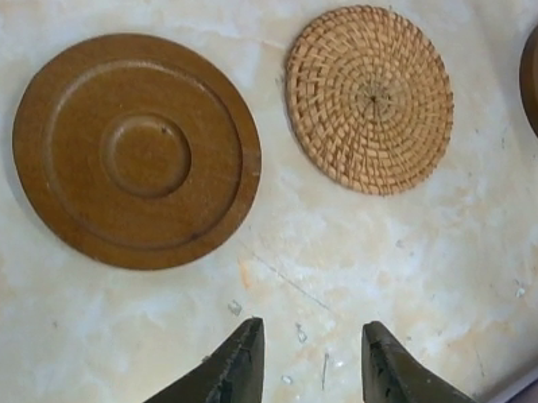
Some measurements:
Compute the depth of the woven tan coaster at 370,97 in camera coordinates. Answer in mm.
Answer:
293 mm
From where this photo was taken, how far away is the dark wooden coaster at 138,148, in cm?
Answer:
24 cm
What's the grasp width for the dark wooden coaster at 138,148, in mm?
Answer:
108 mm
